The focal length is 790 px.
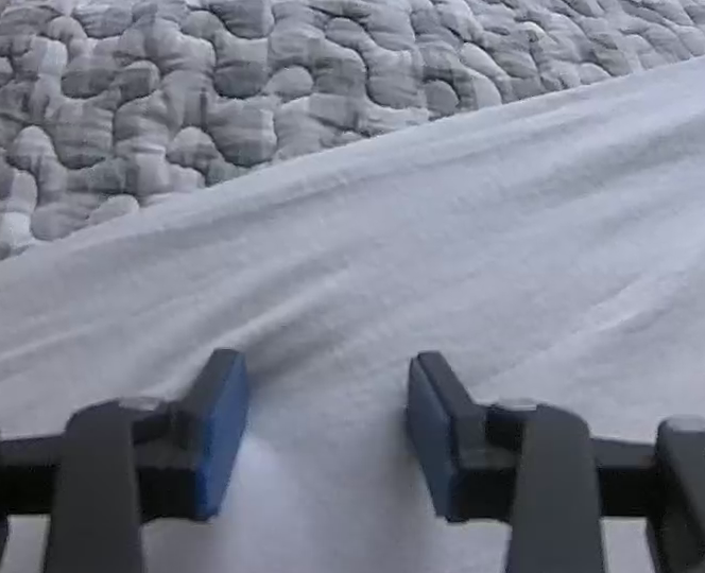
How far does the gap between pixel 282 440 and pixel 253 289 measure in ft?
0.127

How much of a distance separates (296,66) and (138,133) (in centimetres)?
5.4

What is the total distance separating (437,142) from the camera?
22.2cm

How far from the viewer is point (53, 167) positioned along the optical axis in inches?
8.15

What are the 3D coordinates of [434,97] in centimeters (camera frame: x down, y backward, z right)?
(-5.9, -24.3, 2.6)

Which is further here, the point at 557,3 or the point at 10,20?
the point at 557,3

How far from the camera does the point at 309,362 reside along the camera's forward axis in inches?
6.76

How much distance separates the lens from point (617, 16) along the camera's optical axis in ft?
0.997

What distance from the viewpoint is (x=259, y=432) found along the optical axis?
0.160 metres

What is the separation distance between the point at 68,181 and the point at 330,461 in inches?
4.17

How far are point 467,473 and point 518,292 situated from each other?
96mm

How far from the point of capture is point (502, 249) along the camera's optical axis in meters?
0.203

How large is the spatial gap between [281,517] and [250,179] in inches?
3.58

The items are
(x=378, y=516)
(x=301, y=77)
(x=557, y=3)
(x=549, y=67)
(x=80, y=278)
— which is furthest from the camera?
(x=557, y=3)

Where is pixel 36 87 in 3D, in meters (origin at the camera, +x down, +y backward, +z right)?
(-0.057, -0.217, -0.094)

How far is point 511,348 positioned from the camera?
18.3 centimetres

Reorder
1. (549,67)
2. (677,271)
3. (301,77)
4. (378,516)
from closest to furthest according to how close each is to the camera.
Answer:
1. (378,516)
2. (677,271)
3. (301,77)
4. (549,67)

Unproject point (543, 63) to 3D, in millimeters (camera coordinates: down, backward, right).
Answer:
(-78, -269, 69)

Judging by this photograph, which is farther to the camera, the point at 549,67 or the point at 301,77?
the point at 549,67

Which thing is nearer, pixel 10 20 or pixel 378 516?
pixel 378 516

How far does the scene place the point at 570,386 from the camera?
0.179 metres

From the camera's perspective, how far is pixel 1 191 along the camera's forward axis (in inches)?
7.84

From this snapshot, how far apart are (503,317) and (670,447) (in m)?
0.099
